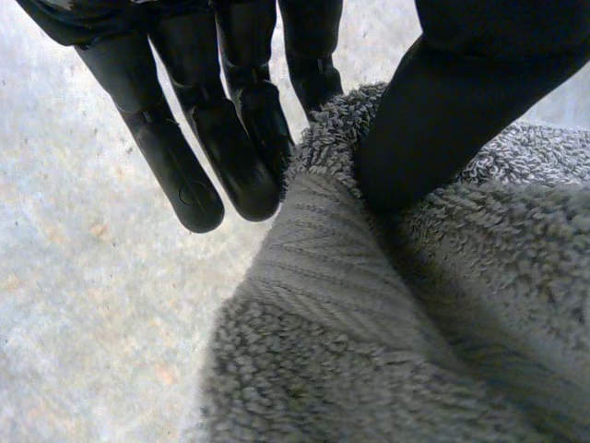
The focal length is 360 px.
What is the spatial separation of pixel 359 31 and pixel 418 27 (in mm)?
151

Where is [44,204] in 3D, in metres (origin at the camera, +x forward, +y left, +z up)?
(0.568, 0.398, 0.032)

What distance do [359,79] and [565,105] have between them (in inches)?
24.02

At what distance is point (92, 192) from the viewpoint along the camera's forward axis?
1.936ft

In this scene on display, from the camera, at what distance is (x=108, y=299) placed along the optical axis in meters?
0.589

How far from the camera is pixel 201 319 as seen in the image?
63.3cm

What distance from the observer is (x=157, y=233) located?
2.027ft

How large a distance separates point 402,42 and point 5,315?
90.2cm

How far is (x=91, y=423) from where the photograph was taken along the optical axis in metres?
0.573

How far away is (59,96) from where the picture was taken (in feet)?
1.910

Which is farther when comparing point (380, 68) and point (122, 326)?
point (380, 68)

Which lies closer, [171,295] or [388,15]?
[171,295]

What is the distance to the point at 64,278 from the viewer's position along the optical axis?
0.571 m

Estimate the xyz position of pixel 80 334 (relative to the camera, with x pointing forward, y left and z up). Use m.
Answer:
(0.574, 0.344, -0.176)

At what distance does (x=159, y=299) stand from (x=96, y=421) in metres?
0.212

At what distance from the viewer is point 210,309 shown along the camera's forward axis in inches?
25.14

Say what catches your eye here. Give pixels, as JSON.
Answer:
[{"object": "grey towel", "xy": [387, 314]}]
